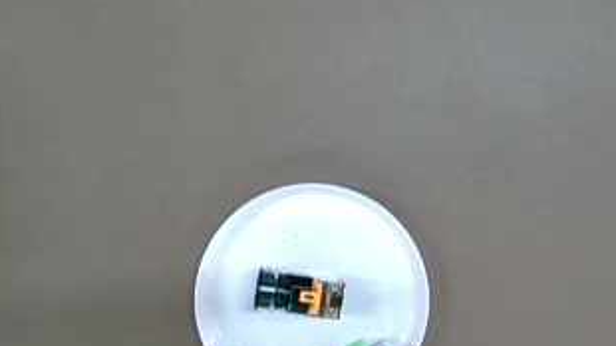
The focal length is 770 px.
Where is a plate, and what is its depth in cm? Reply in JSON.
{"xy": [239, 263], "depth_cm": 61.4}
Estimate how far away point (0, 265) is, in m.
0.613
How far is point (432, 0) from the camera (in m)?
0.620
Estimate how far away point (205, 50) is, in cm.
61.6
